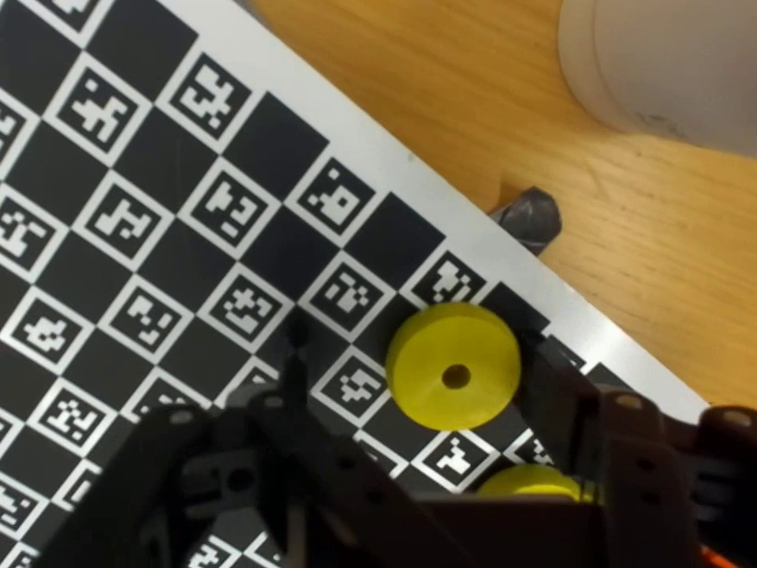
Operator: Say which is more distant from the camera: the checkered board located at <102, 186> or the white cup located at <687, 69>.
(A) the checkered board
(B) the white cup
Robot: (A)
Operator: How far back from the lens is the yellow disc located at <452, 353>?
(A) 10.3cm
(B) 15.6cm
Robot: (B)
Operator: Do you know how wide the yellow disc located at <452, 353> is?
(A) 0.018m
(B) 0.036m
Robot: (B)
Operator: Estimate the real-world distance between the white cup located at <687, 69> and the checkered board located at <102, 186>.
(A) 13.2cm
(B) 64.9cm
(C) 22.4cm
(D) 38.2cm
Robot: (A)
